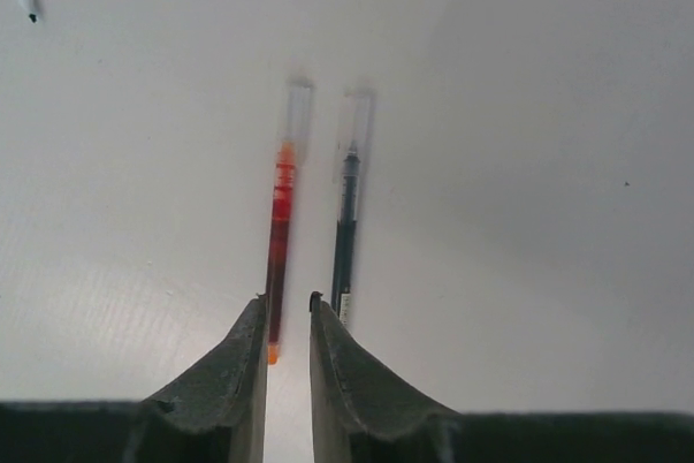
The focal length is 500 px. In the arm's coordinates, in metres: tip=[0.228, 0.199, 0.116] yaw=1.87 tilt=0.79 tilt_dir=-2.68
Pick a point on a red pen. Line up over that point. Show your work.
Red pen: at (299, 90)
Going straight down, the gripper lands at: (325, 260)
Error right in the image: about -0.014 m
Error up in the image: about 0.087 m
Image right, in the arm's axes = (cos(yaw), sin(yaw)) = (cos(1.87), sin(1.87)) = (-0.295, 0.956)
Image up, in the arm's axes = (-sin(yaw), cos(yaw)) = (-0.956, -0.295)
Move = error right * image right + error up * image up = -0.014 * (-0.295, 0.956) + 0.087 * (-0.956, -0.295) = (-0.079, -0.039) m
Target = tip + move = (0.228, 0.199) + (-0.079, -0.039) = (0.149, 0.160) m
Length of the move = sqrt((-0.079)^2 + (-0.039)^2) = 0.088 m
Lined up to begin with (within 0.02 m)? 0.088 >= 0.02, so no
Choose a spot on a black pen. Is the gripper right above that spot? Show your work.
Black pen: at (357, 152)
Going straight down, the gripper lands at: (325, 260)
Error right in the image: about 0.015 m
Error up in the image: about 0.056 m
Image right, in the arm's axes = (cos(yaw), sin(yaw)) = (cos(1.87), sin(1.87)) = (-0.295, 0.956)
Image up, in the arm's axes = (-sin(yaw), cos(yaw)) = (-0.956, -0.295)
Move = error right * image right + error up * image up = 0.015 * (-0.295, 0.956) + 0.056 * (-0.956, -0.295) = (-0.058, -0.002) m
Target = tip + move = (0.228, 0.199) + (-0.058, -0.002) = (0.170, 0.197) m
Length of the move = sqrt((-0.058)^2 + (-0.002)^2) = 0.058 m
Lined up (within 0.02 m)? 0.058 >= 0.02, so no
